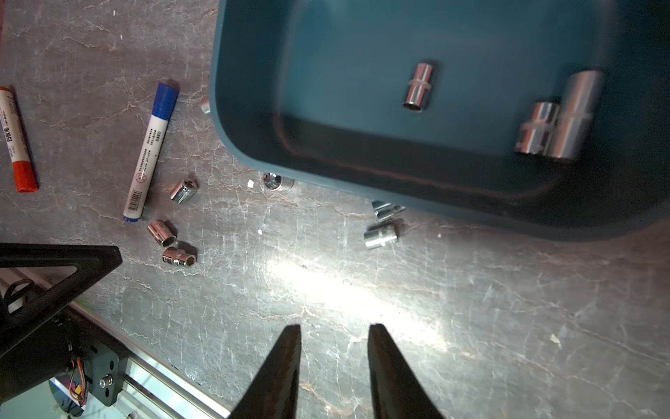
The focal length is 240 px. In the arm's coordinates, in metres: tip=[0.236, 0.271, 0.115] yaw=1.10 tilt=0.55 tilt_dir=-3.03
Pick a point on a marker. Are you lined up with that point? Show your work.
Marker: pixel (166, 93)
Going straight down, the gripper lands at: (372, 270)
Offset right in the picture ≈ -0.205 m
Offset up in the picture ≈ 0.154 m
Picture right, in the arm's axes = (cos(yaw), sin(yaw)) = (cos(1.10), sin(1.10)) = (0.454, 0.891)
Picture up, in the arm's axes = (-sin(yaw), cos(yaw)) = (-0.891, 0.454)
Move = offset right × picture right + offset up × picture up = -0.205 × (0.454, 0.891) + 0.154 × (-0.891, 0.454) = (-0.230, -0.113) m
Goal = tip + move = (0.236, 0.271) + (-0.230, -0.113) = (0.006, 0.158) m
Distance to move = √((-0.230)² + (-0.113)²) = 0.256 m
Lined up (within 0.02 m)? 0.256 ≥ 0.02, so no
